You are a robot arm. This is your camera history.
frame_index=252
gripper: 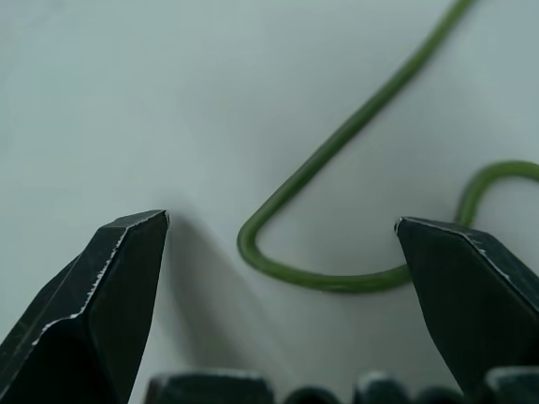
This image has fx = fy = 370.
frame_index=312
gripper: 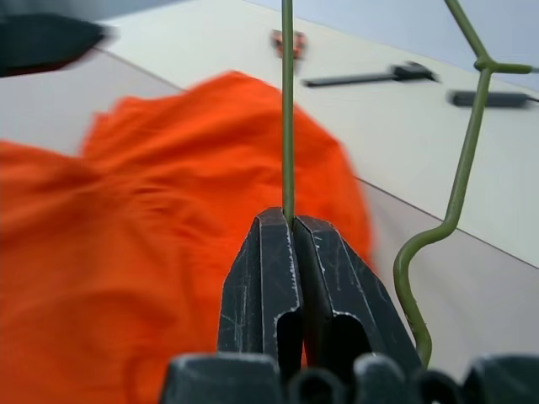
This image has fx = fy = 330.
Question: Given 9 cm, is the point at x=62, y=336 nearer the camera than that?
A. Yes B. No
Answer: B

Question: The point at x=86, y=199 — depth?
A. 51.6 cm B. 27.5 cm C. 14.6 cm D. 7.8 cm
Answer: B

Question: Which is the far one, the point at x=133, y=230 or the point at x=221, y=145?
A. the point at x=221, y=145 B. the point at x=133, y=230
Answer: A

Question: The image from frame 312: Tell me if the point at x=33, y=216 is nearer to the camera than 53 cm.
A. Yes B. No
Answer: A

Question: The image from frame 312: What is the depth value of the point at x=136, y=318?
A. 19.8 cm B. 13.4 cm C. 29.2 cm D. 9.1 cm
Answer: A

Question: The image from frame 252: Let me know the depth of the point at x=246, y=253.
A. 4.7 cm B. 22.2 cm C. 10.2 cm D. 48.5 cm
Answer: C

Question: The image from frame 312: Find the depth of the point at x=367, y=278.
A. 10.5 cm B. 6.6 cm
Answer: B

